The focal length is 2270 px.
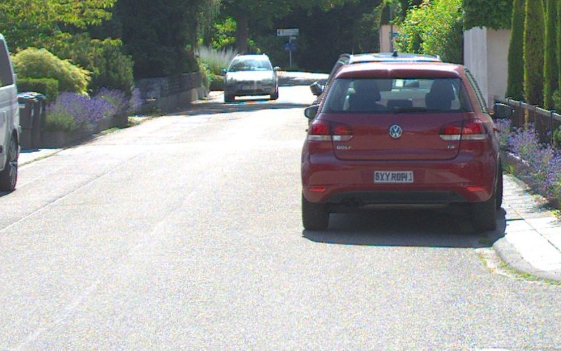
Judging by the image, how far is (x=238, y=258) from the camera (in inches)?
691

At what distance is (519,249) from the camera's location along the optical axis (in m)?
18.4

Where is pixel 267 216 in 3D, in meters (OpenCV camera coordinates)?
(-0.12, 0.39, 21.87)

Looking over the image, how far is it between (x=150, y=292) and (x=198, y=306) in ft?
3.16

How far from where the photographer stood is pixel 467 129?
1960cm

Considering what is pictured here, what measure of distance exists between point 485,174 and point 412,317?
6.10m

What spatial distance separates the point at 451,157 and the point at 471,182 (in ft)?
0.89

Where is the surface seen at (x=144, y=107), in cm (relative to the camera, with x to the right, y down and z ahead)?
(-295, -148, 4970)

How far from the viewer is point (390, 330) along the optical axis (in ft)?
42.1

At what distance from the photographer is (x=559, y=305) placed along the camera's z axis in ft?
46.3

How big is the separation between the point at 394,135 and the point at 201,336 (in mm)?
7117

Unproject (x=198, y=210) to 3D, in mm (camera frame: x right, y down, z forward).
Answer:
(-815, 340, 22805)

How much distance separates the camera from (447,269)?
653 inches

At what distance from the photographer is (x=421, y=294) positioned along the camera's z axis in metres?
14.8

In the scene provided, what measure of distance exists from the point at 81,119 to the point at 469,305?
86.8ft

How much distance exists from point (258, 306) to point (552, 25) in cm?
1213

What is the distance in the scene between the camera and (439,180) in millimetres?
19604

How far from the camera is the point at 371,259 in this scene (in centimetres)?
1741
